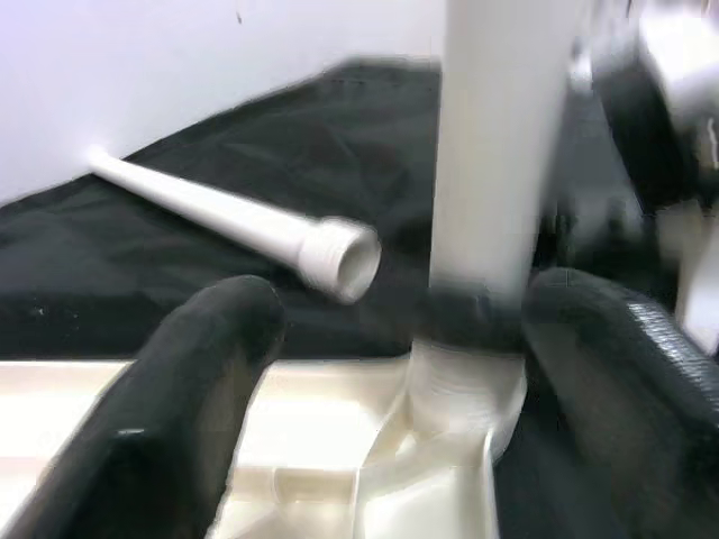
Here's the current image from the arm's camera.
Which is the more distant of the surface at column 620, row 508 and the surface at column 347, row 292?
the surface at column 347, row 292
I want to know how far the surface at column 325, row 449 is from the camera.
7.5 inches
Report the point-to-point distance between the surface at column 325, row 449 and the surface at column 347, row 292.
4.3 inches
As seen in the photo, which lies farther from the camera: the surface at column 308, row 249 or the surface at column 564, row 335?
the surface at column 308, row 249
